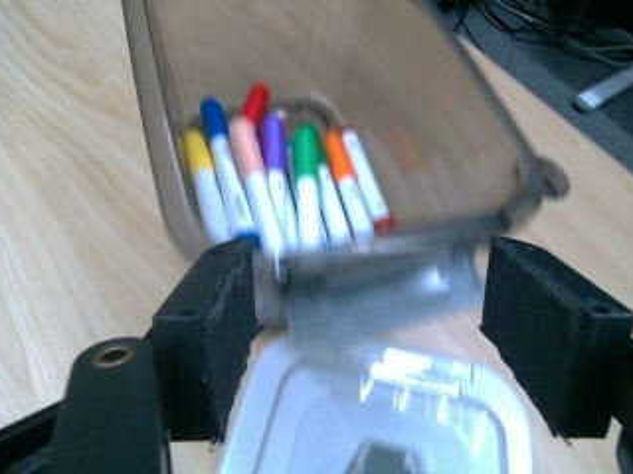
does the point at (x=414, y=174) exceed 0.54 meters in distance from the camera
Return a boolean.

false

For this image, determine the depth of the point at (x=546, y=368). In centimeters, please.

7.4 centimeters

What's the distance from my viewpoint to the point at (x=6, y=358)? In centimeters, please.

23.8 centimeters

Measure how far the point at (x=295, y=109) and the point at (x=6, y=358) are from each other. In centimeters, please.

26.1 centimeters

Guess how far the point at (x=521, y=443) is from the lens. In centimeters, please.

24.1 centimeters

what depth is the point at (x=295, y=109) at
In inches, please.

14.3 inches

